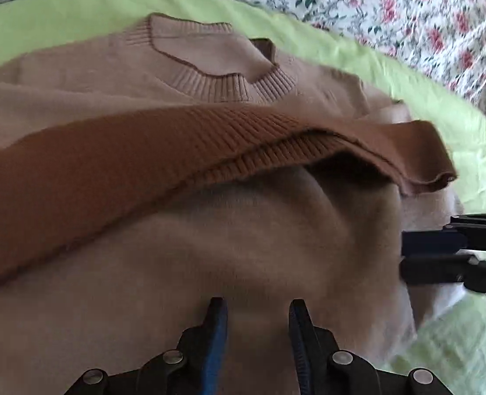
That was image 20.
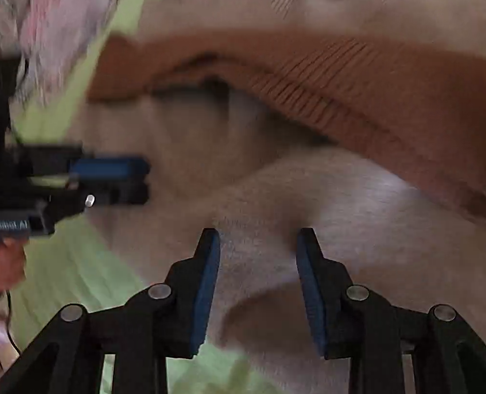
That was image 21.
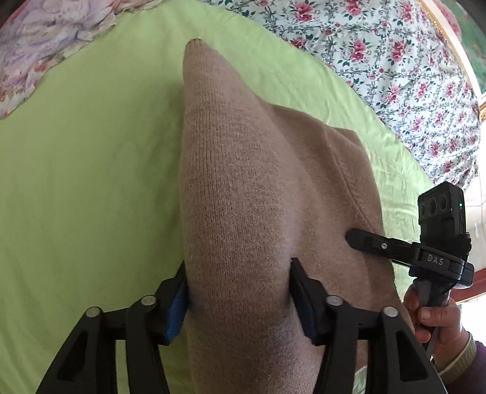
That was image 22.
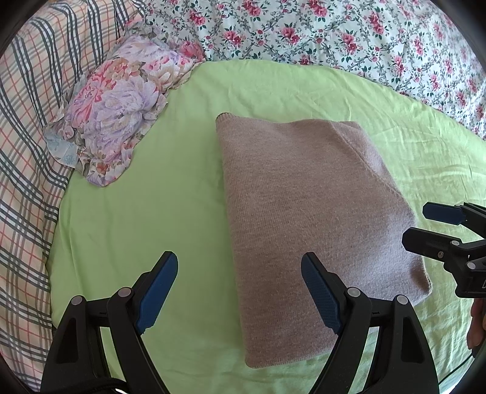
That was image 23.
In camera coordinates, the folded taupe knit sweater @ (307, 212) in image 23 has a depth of 180 mm.
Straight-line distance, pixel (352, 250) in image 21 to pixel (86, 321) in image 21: 104 mm.
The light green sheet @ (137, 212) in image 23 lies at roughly 273 mm from the camera.
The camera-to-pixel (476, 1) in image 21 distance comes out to 115 mm.
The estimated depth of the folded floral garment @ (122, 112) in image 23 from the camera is 320 mm.
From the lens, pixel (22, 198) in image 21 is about 120 mm away.
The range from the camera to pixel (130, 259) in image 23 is 235 mm.
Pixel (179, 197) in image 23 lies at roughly 277 mm from the camera.
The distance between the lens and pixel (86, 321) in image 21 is 69 mm.
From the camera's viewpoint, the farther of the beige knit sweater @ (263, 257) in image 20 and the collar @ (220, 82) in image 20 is the collar.
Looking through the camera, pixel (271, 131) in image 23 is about 266 mm away.
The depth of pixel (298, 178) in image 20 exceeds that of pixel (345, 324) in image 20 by 39 mm.
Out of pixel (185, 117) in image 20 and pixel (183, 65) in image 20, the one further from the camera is pixel (183, 65) in image 20.
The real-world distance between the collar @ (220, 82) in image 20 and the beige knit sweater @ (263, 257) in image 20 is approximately 155 mm.
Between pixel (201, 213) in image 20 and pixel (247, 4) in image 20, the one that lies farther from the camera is pixel (247, 4) in image 20.
